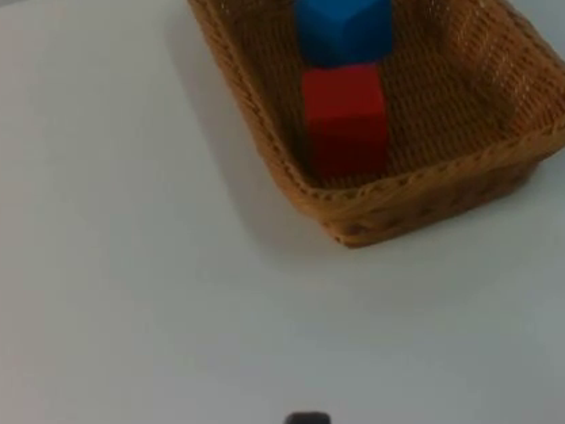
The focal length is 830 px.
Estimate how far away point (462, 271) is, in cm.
50.1
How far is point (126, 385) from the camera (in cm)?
46.0
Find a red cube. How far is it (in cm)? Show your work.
Pixel: (344, 119)
Edge pixels: (341, 67), (349, 174)
Size in pixels = sqrt((349 - 341)^2 + (174 - 67)^2) = 107 px
Real size ≈ 6.8 cm
Distance from the camera = focal length * real size / size in pixels = 830 * 6.8 / 107 = 52.7 cm
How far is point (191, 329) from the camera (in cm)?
48.3
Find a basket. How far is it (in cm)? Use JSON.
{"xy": [430, 201], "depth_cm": 49.2}
